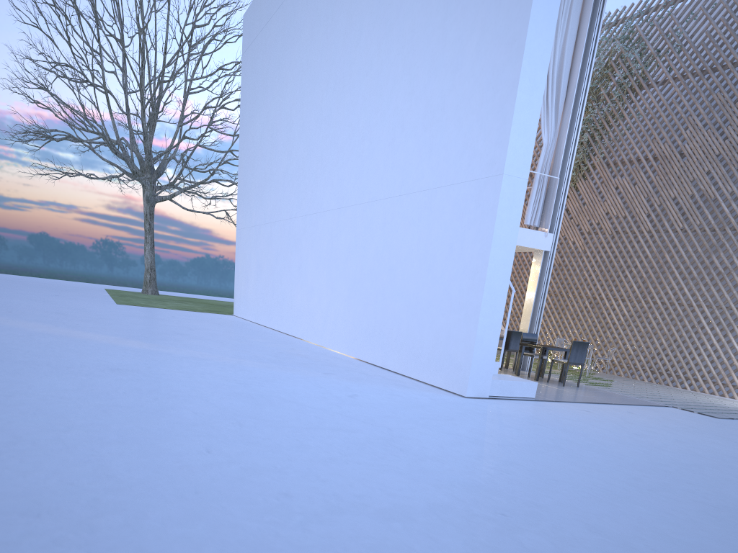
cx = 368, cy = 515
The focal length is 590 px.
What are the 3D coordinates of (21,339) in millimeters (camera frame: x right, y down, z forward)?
(-2577, -1302, 4404)

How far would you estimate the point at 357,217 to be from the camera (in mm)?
5636

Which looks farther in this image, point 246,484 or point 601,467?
point 601,467

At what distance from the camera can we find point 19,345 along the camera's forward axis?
13.5ft

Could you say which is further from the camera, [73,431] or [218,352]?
[218,352]

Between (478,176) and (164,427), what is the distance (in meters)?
2.85

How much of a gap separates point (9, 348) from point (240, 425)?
7.67 feet

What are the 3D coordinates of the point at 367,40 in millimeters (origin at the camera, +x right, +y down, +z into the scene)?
(-10, -4212, 5264)

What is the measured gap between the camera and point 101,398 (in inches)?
109

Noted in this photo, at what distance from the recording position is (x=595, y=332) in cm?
774

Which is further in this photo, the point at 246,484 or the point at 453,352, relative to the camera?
the point at 453,352

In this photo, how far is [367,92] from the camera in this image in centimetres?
531

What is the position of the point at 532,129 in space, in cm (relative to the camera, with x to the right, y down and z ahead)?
(100, -236, 364)

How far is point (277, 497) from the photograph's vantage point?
176 cm

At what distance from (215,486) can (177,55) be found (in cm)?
1665

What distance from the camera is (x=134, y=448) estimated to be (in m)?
2.08

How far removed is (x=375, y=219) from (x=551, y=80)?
2.27 m

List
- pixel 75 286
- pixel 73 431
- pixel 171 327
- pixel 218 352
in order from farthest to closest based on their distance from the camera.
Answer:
pixel 75 286
pixel 171 327
pixel 218 352
pixel 73 431

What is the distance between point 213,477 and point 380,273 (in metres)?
3.97

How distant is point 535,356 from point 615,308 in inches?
96.9

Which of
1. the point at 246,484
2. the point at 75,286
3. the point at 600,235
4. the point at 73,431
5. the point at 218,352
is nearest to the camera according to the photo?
the point at 246,484

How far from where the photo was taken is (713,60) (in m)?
6.22

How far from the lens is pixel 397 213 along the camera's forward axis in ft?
16.1
